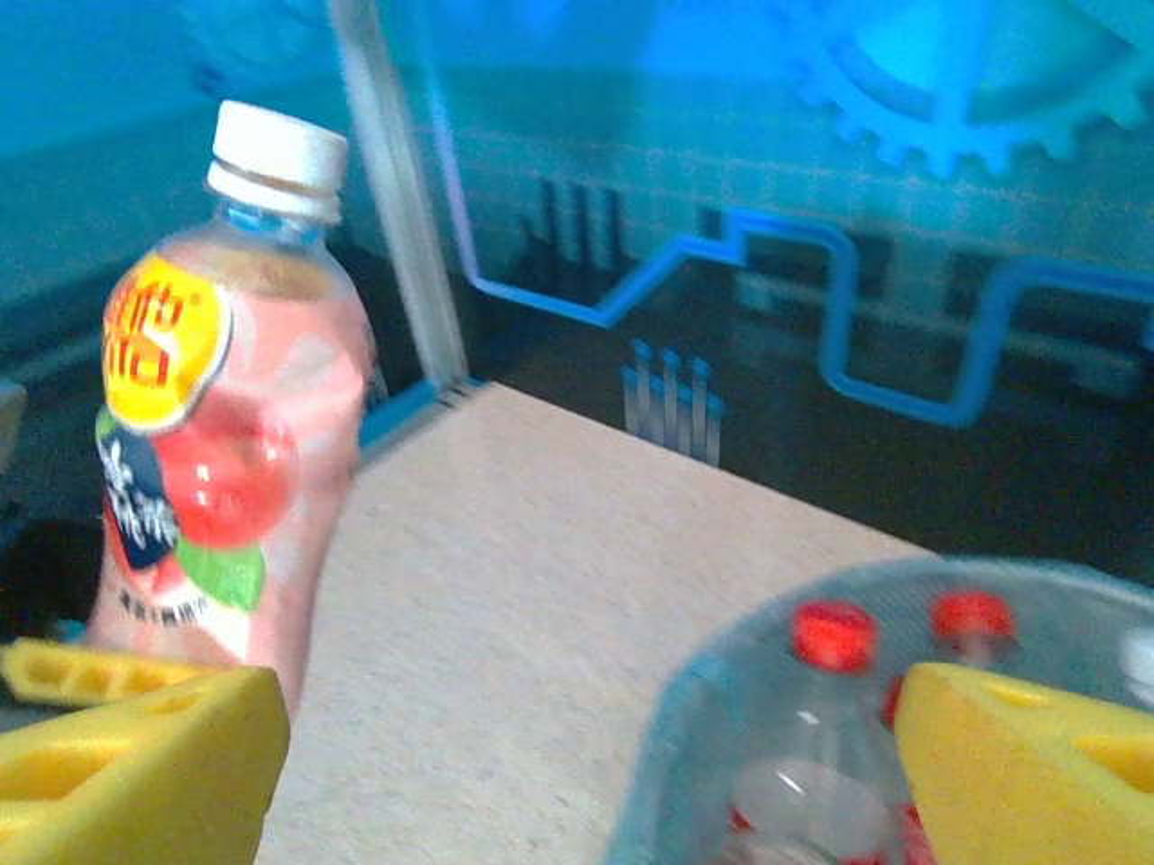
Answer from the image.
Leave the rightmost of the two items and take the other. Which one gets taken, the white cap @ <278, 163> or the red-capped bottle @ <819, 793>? The white cap.
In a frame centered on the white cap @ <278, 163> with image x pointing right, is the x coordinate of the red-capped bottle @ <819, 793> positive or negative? Positive.
